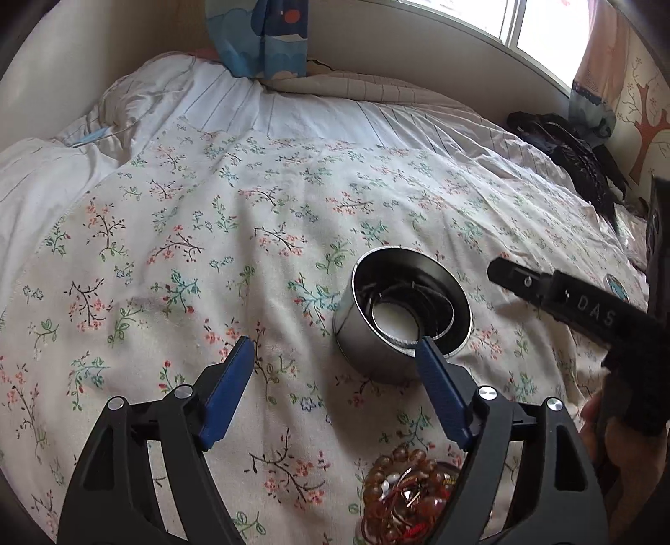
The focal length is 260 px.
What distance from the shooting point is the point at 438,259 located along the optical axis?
0.900 feet

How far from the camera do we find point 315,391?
0.523 feet

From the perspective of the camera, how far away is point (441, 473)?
0.123 meters

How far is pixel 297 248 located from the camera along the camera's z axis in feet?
0.796

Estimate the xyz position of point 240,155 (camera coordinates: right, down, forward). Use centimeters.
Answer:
(-14.7, -18.7, 36.3)

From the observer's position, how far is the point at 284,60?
0.593m

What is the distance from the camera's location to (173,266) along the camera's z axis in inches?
7.54

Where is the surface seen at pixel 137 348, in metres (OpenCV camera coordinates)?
(-0.141, 0.054, 0.141)

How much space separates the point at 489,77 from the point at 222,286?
124.3 cm

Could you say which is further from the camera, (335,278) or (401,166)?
(401,166)

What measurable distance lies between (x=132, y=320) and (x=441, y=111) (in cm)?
89.7

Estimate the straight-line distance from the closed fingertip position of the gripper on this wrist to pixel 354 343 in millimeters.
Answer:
44

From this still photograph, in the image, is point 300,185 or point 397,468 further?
point 300,185

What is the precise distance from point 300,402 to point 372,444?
0.059 metres

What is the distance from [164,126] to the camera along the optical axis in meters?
0.342

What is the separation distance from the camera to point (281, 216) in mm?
275

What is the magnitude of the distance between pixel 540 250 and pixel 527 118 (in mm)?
877

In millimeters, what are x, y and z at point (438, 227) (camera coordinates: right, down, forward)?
(130, -55, 296)

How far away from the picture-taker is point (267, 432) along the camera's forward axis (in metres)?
0.142

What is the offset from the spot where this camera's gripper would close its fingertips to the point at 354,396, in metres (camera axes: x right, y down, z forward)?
(0.015, 0.052, 0.037)

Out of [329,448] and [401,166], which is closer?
[329,448]

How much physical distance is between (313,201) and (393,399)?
226 millimetres

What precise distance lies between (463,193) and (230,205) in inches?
14.31

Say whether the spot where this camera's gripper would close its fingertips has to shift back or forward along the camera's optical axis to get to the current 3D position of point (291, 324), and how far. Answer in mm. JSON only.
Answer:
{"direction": "forward", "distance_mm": 59}

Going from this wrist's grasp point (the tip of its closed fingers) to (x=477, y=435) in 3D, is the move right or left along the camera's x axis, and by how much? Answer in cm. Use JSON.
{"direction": "right", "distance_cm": 4.3}

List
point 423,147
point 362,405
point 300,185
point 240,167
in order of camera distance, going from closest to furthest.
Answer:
point 362,405 → point 300,185 → point 240,167 → point 423,147

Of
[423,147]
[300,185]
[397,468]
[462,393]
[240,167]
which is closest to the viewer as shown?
[462,393]
